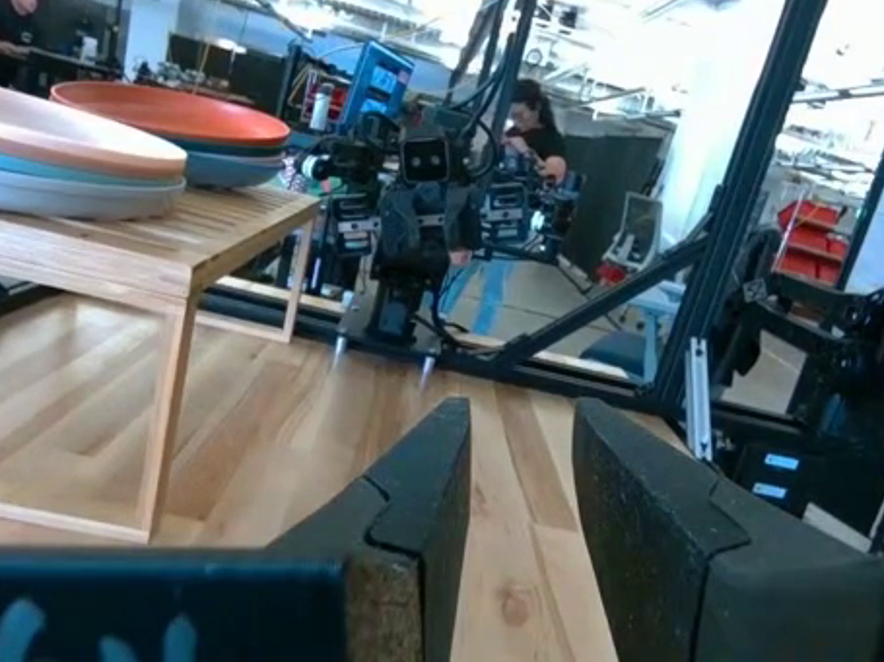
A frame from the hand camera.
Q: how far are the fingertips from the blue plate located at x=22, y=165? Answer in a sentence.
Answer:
Right now, the blue plate located at x=22, y=165 is 32.1 cm from the gripper tips.
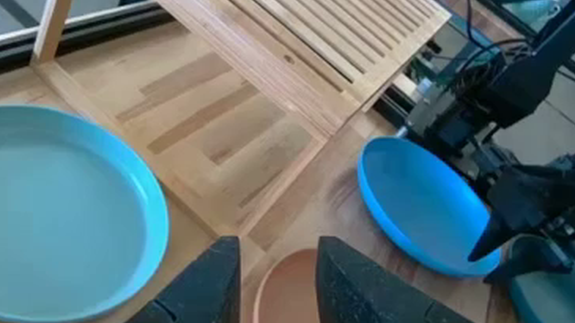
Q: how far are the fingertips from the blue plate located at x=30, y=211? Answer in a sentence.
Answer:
Right now, the blue plate located at x=30, y=211 is 30.9 cm from the gripper tips.
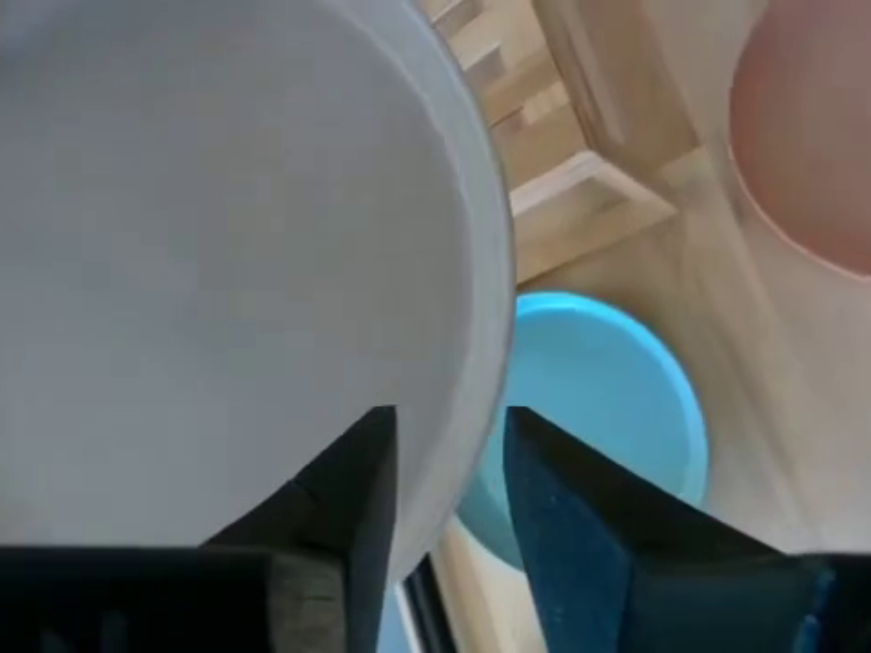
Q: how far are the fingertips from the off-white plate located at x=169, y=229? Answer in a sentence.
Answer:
Right now, the off-white plate located at x=169, y=229 is 10.6 cm from the gripper tips.
